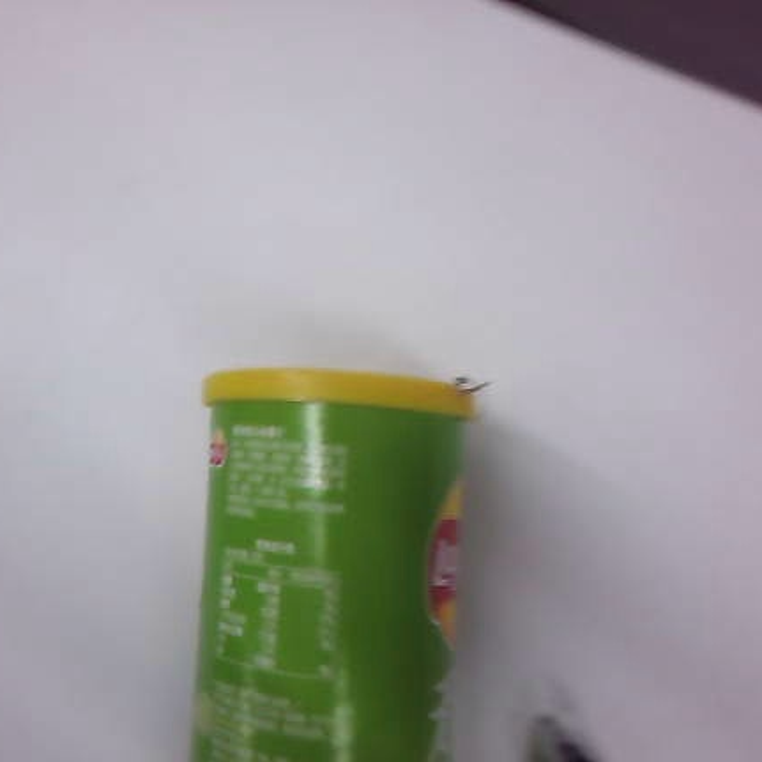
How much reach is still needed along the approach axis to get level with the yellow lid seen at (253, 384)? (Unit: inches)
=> 4.2 in
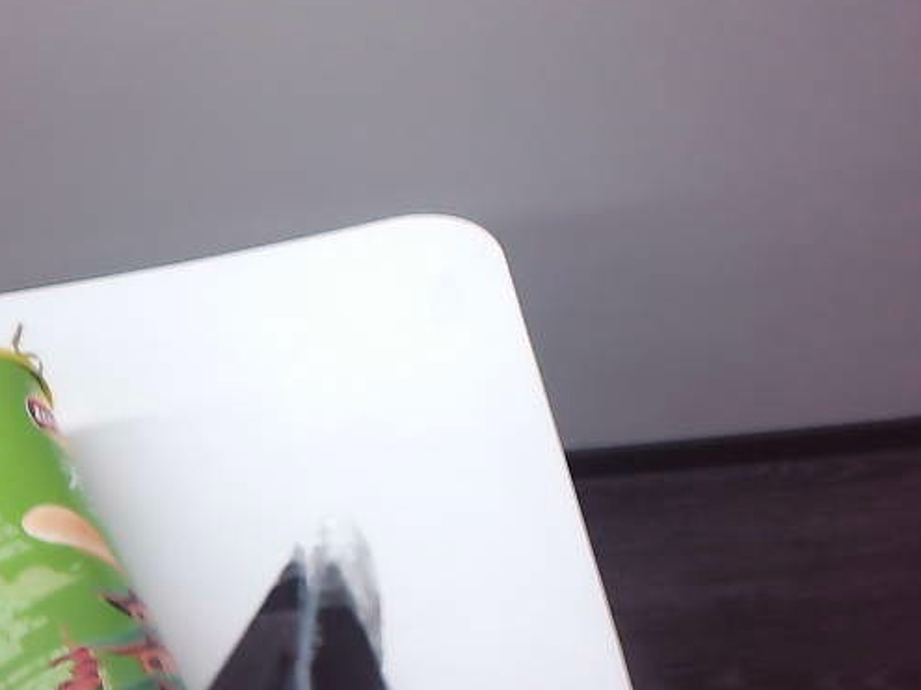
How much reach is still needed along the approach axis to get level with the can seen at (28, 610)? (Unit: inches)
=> 3.6 in
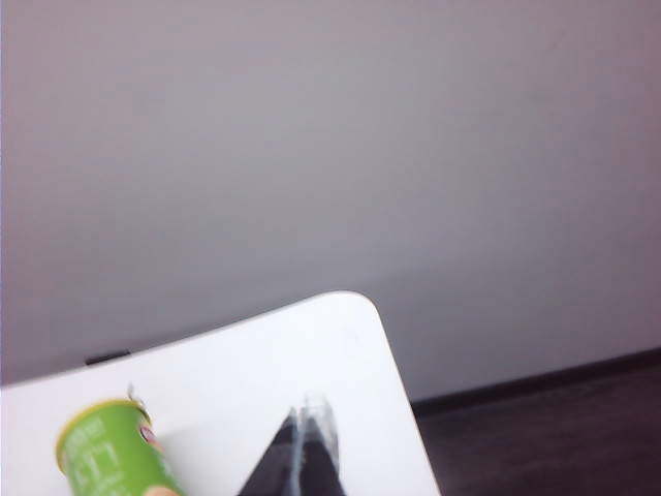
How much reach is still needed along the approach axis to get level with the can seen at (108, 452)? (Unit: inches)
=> 5.5 in
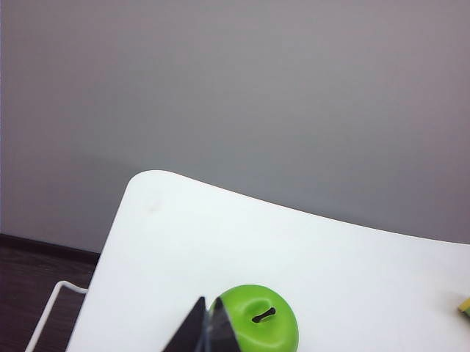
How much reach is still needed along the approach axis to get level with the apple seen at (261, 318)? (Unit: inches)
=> 4.5 in
